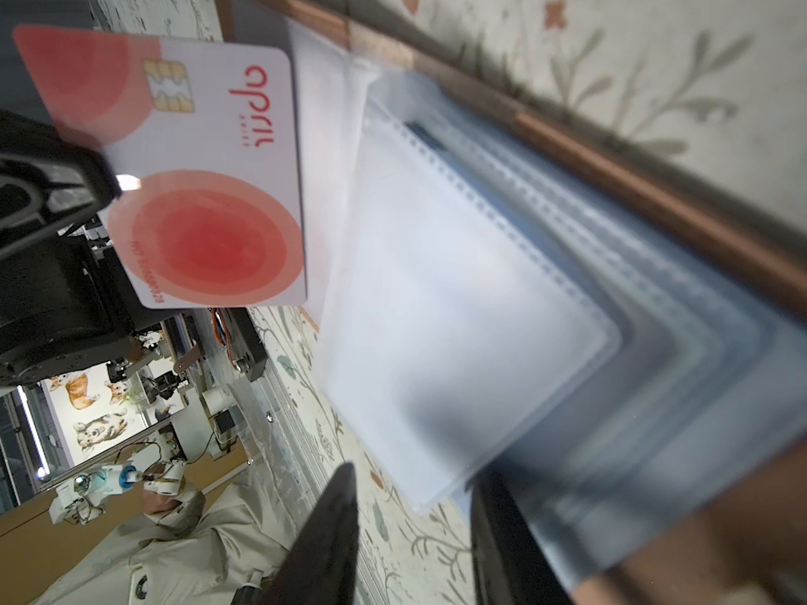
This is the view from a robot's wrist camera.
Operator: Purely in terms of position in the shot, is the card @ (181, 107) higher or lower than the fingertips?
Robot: higher
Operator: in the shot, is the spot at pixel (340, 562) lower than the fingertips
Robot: yes
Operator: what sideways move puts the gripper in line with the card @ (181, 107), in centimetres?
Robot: left by 5.8 centimetres
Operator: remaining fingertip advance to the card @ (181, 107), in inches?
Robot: 1.5 inches
